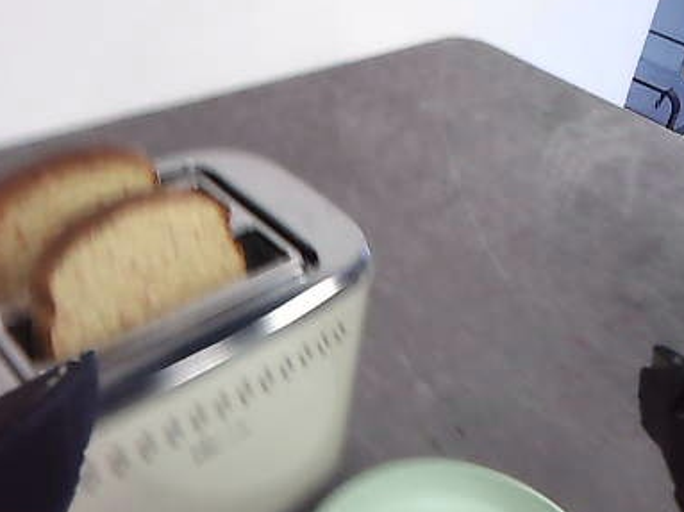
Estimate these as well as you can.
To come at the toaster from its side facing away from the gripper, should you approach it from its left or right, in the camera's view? left
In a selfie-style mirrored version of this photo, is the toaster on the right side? yes
